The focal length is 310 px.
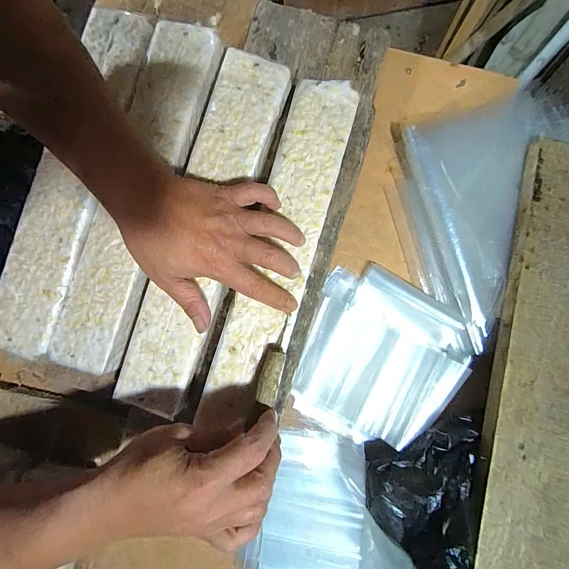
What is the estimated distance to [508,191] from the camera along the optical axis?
0.347 metres

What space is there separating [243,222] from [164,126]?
0.148 metres

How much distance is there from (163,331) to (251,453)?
0.477 ft

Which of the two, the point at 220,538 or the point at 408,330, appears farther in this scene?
the point at 408,330

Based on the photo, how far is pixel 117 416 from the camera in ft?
1.148

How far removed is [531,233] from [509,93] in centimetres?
16.9

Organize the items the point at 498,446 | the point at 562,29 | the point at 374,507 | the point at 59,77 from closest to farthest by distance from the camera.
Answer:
the point at 59,77, the point at 498,446, the point at 374,507, the point at 562,29

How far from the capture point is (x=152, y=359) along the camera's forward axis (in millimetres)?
306

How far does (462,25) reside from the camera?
81.5 centimetres

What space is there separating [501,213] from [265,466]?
0.349m

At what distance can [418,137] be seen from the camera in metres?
0.325

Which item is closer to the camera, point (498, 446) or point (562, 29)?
point (498, 446)

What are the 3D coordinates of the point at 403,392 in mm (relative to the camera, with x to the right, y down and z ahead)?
(132, 119, 342)

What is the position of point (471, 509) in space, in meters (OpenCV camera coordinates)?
(0.176, 0.212, 0.291)

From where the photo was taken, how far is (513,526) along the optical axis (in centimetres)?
27.9

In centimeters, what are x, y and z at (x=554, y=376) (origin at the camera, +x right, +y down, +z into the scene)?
(26.4, 9.0, 30.2)

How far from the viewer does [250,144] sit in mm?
302

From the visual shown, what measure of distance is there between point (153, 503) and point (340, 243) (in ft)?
0.970

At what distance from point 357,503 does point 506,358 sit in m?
0.220

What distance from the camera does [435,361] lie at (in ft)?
1.096

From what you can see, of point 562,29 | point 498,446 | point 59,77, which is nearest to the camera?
point 59,77

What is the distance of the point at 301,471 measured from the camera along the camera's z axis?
1.175 feet

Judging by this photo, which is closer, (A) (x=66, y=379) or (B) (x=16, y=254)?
(B) (x=16, y=254)
